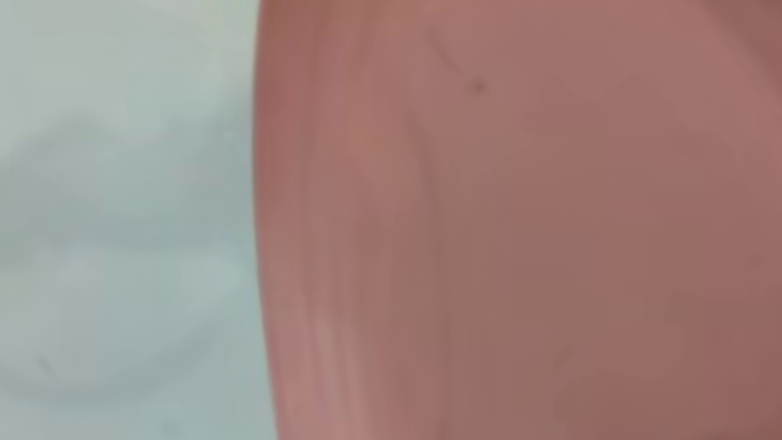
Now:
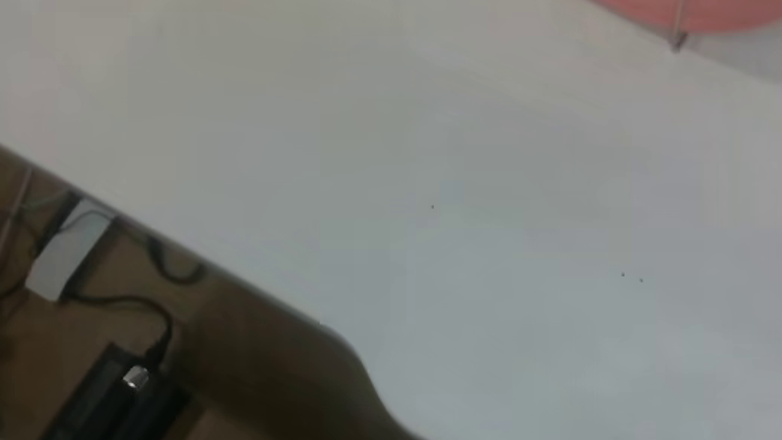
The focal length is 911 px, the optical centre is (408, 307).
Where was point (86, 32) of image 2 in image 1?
[103, 435]
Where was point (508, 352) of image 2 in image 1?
out of view
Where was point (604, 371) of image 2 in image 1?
out of view
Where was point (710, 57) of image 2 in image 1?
out of view
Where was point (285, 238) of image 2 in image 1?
out of view
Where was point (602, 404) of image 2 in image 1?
out of view
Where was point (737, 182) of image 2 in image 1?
out of view
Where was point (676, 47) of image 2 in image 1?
out of view
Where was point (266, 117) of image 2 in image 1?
out of view
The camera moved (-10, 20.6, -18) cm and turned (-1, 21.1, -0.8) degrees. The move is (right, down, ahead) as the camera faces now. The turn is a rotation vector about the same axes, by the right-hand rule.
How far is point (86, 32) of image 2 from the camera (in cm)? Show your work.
Match in image 1: (103, 435)
Lens distortion: small
Corrected for the turn = (103, 435) rotated by (1, -21.1, 0.8) degrees = (-347, 438)
Shift in x = -347 - 86 = -433 px
Pixels from centre = -347 - 408 = -755 px
Depth = (focal length · move right - pixels from centre · move ahead) / shift = (911 · (-10) - (-755) · (-18)) / (-433) = (-9110 - 13590) / (-433) = -22700 / (-433) = 52.4 cm
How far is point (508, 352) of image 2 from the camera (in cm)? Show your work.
Match in image 1: out of view, so can't triangulate
Depth by eye ≈ 45.6 cm
